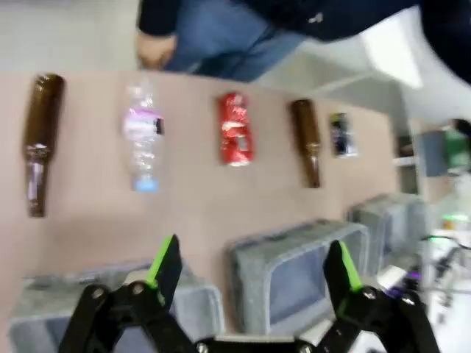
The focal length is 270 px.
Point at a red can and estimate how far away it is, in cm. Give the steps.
Position in the image: (235, 139)
Edge pixels: (230, 92), (238, 166)
Span in pixels = √((238 − 230)² + (166 − 92)²) = 74 px
Actual span ≈ 12.9 cm
Distance = focal length × actual span ÷ span in pixels = 270 × 12.9 ÷ 74 = 47.1 cm
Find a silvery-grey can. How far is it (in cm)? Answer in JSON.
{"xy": [340, 134], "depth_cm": 62.4}
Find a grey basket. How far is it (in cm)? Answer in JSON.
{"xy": [386, 216], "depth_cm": 56.2}
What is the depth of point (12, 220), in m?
0.284
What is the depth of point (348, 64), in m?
2.274
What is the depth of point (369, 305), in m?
0.084
